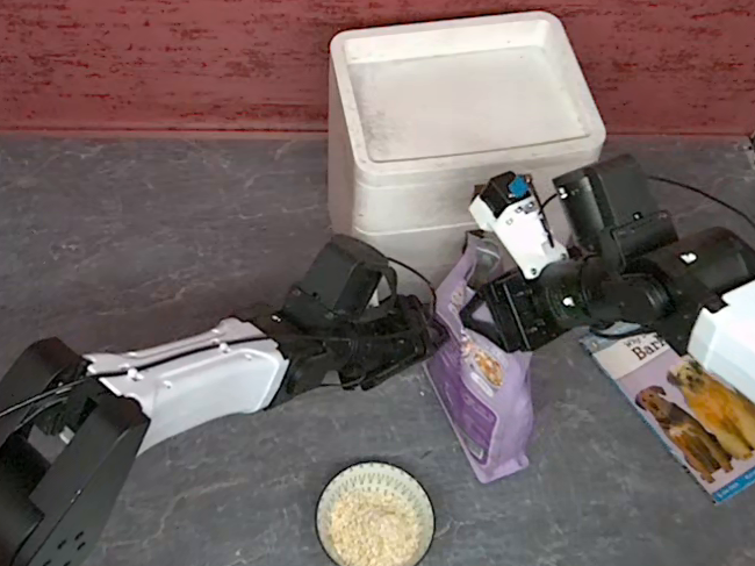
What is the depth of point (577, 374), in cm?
99.6
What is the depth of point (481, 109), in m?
0.93
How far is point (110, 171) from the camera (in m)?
1.19
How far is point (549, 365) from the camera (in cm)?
99.8
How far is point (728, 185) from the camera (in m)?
1.19
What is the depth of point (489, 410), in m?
0.83
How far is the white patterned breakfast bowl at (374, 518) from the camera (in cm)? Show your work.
Opposite edges: (313, 518), (434, 518)
True span ~ 12.2 cm
Apparent span = 434 - 313 = 121 px
Focal length ~ 840 px
Depth = focal length * true span / apparent span = 840 * 12.2 / 121 = 84.7 cm
